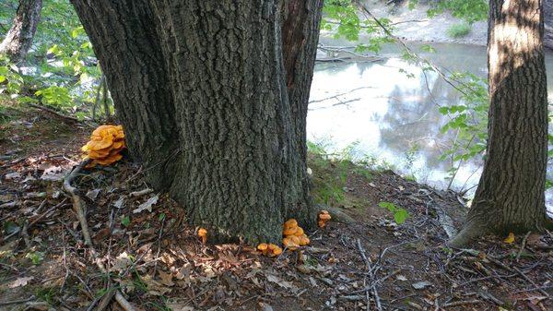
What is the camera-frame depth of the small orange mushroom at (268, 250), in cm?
282.6
